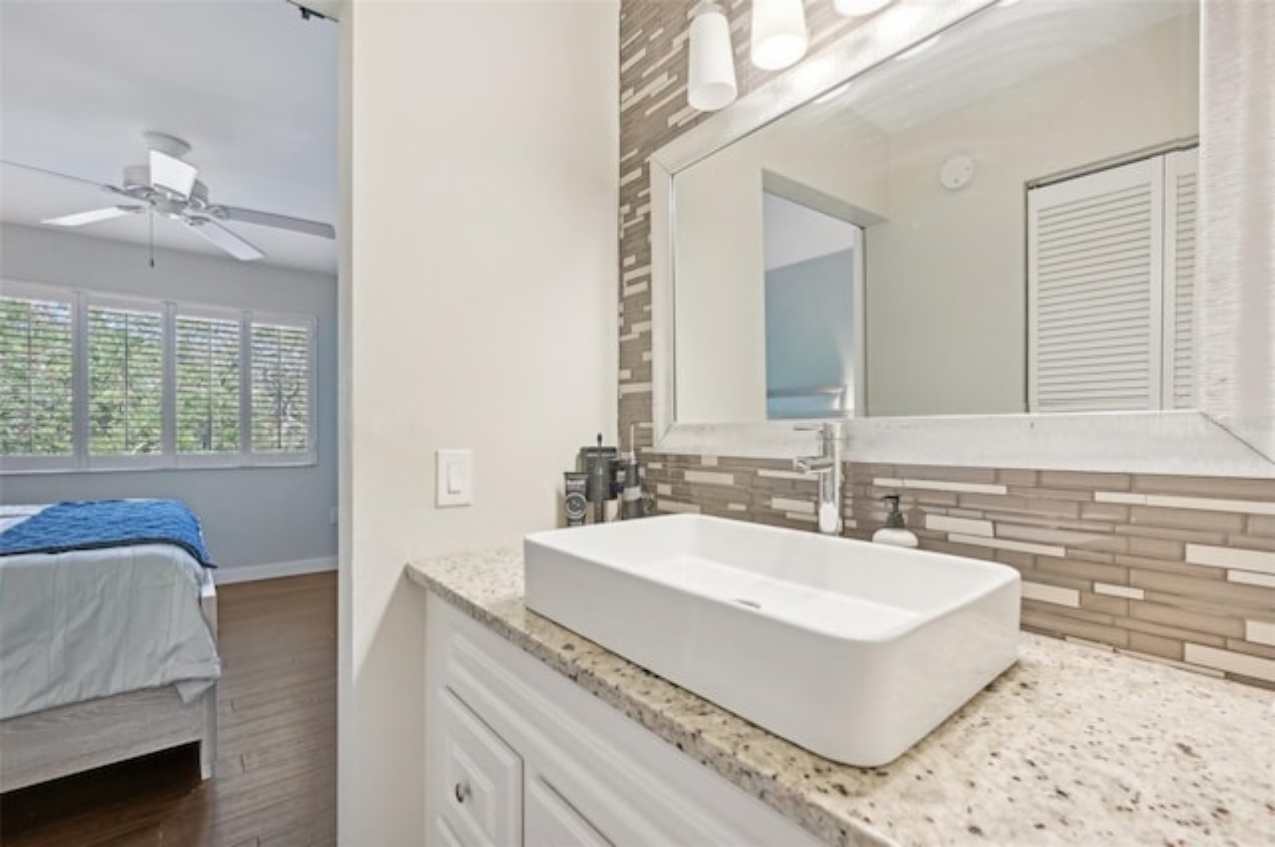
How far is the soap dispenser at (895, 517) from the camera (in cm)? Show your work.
Edge pixels: (895, 493), (895, 546)
Physical size ≈ 8.3 cm
Size in the image = 546 − 493 = 53 px
Focal length ≈ 580 px
Distance from the camera = focal length × physical size / size in the image = 580 × 8.3 / 53 = 90.8 cm
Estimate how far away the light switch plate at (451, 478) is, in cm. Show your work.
Edge pixels: (454, 448), (454, 507)
Physical size ≈ 12.9 cm
Size in the image = 507 − 448 = 59 px
Distance from the camera = focal length × physical size / size in the image = 580 × 12.9 / 59 = 126.8 cm
